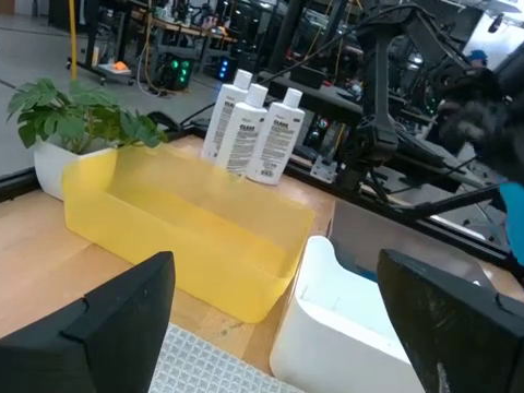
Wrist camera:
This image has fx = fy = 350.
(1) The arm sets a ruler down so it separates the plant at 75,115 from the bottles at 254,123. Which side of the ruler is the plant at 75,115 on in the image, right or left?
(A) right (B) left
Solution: (B)
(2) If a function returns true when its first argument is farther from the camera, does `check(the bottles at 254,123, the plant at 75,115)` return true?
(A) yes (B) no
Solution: (A)
